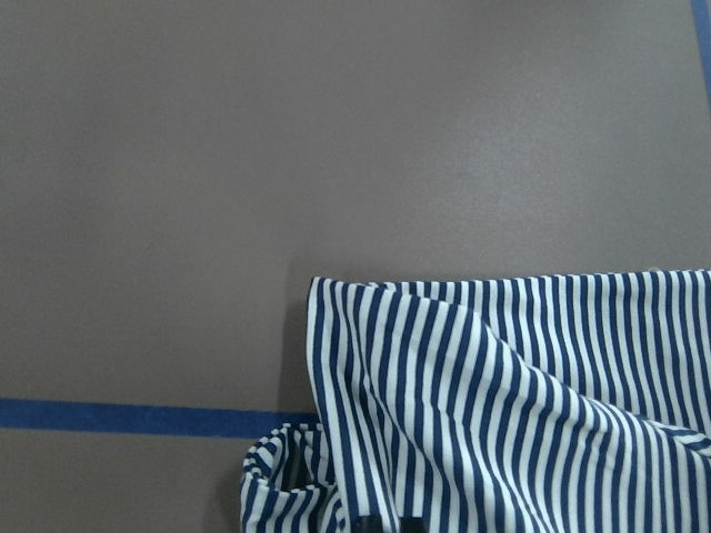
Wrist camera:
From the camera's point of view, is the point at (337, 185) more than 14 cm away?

yep

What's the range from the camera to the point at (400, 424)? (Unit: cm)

17.6

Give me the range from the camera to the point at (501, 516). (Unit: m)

0.164

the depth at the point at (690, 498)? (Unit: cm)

19.1

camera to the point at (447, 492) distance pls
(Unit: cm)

17.0

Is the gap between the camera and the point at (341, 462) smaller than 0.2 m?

yep

